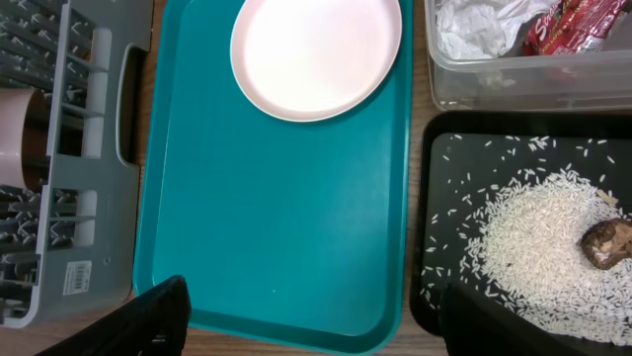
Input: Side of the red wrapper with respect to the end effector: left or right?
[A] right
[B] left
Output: [A]
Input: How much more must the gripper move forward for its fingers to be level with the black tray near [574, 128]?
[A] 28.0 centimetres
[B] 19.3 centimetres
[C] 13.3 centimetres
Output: [B]
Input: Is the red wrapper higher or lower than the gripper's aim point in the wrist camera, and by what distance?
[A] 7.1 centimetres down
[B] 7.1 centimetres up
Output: [B]
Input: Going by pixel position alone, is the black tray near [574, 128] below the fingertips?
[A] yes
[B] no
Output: [B]
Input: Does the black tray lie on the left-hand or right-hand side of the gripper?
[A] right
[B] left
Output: [A]
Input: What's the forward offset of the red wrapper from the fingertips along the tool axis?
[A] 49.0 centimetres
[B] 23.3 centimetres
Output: [B]
